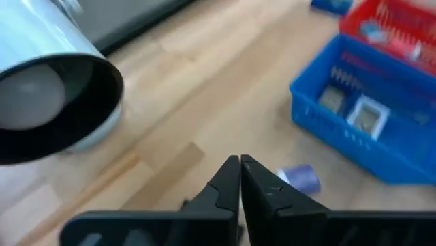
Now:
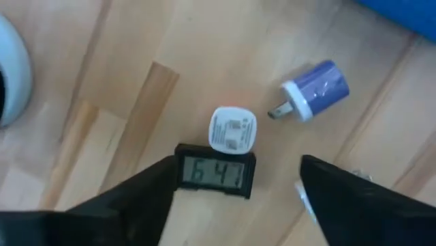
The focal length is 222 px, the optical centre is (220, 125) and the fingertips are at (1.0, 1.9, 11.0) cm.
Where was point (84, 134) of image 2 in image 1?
[117, 176]
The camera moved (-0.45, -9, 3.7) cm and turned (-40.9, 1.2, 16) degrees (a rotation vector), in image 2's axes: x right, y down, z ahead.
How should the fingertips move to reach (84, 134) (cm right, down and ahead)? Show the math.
In image 1: (117, 176)
Lens distortion: small
Corrected for the turn = (117, 176) rotated by (40.9, -1.2, -16) degrees = (101, 41)
Disparity in y = 41 - 134 = -93 px
Pixels from centre = 41 - 125 = -84 px
Depth = (focal length × move down - pixels from centre × move ahead) / disparity = (222 × (-9) - (-84) × 3.7) / (-93) = (-1998 - (-310.8)) / (-93) = -1687.2 / (-93) = 18.1 cm
Right of the camera = (x - centre x) × depth / focal length = (84 - 220) × 18.1 / 222 = -11.1 cm
Down from the camera = (y - centre y) × depth / focal length = (134 - 125) × 18.1 / 222 = 0.7 cm
From the fingertips = (right, down, depth) - fingertips = (-11.1, 0.7, 18.1) - (1.0, 1.9, 11.0) = (-12.1, -1.2, 7.1) cm
Would closing now pinch that exact spot? no
